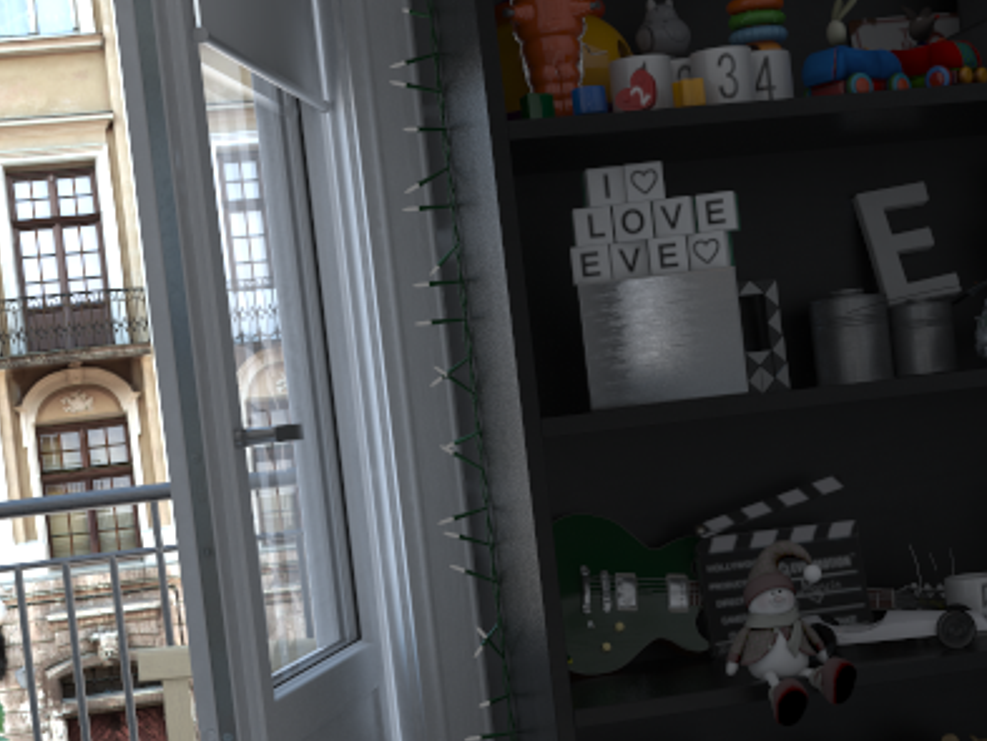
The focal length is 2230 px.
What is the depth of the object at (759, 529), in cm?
261.7
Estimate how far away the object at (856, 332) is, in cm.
263.8
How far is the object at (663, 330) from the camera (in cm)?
242.3
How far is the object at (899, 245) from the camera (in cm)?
270.0
